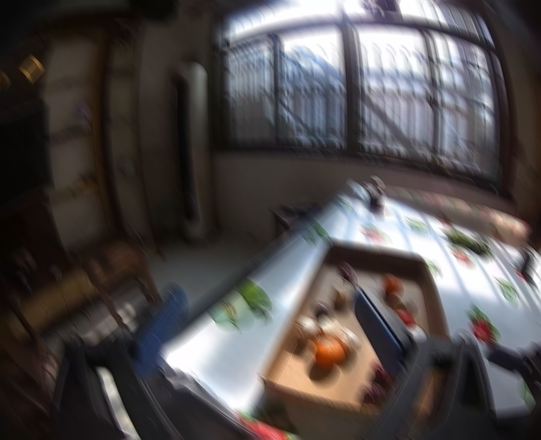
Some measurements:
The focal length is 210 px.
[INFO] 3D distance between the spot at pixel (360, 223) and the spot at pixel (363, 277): 0.25 meters
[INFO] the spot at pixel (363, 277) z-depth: 0.32 meters
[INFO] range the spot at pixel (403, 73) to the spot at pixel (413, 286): 1.48 meters
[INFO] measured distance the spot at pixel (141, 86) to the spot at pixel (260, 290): 1.86 meters
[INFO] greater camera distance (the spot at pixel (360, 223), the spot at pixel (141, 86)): The spot at pixel (141, 86)
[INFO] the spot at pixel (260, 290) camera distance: 0.30 meters
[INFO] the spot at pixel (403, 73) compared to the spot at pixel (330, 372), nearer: The spot at pixel (330, 372)
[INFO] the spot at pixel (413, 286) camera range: 0.29 meters
